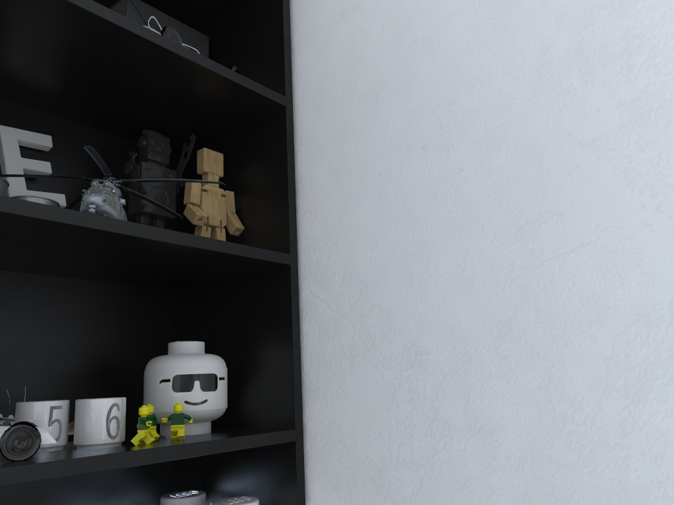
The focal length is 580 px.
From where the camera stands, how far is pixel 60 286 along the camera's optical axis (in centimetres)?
105

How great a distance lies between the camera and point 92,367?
1069 mm

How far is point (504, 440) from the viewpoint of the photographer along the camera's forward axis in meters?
0.78

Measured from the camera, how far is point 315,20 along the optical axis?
112cm

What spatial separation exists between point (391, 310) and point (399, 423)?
0.17 metres

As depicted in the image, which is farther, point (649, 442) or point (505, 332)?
point (505, 332)

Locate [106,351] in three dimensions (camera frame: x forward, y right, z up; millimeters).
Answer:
(1094, -433, -177)

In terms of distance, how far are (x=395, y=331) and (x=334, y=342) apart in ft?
0.41

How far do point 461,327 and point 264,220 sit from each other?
0.44m

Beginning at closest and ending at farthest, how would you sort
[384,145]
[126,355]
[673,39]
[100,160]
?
[673,39] < [100,160] < [384,145] < [126,355]

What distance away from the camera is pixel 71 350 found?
3.42 ft

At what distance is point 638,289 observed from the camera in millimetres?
704

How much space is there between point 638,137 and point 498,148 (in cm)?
18

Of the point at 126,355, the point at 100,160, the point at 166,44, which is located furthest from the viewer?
the point at 126,355

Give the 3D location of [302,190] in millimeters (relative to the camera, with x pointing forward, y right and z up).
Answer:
(1082, -64, 124)

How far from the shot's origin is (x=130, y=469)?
1.09m

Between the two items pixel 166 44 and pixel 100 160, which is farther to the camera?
pixel 166 44

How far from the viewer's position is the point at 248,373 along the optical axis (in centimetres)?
107

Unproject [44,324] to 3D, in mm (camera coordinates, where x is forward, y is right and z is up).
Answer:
(1015, -509, -117)

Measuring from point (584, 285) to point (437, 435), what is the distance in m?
0.30

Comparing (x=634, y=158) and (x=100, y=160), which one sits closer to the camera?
(x=634, y=158)

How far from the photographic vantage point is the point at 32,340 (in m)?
0.99

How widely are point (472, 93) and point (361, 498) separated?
647 millimetres
